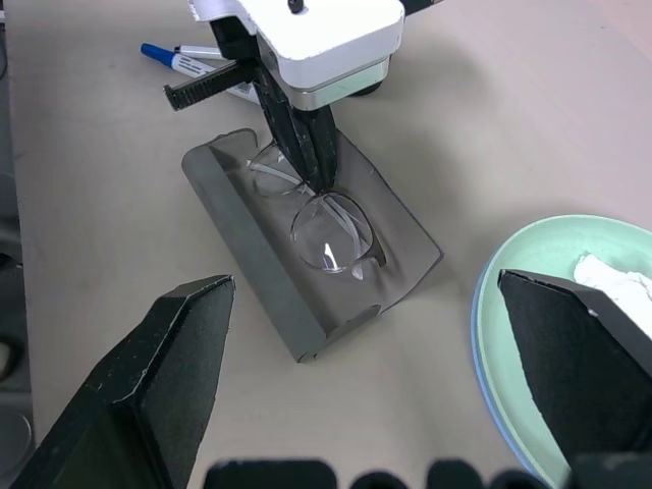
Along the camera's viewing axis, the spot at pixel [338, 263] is 252 millimetres out.
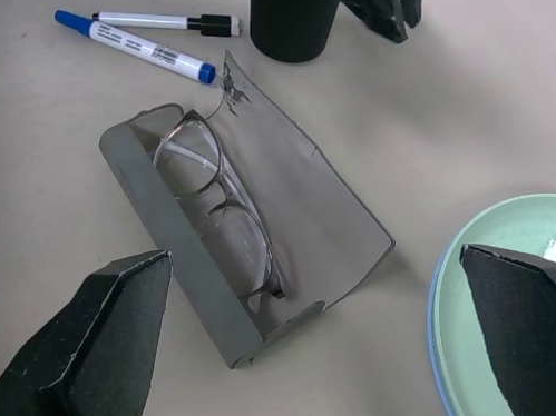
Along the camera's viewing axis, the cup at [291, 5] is 279 millimetres out.
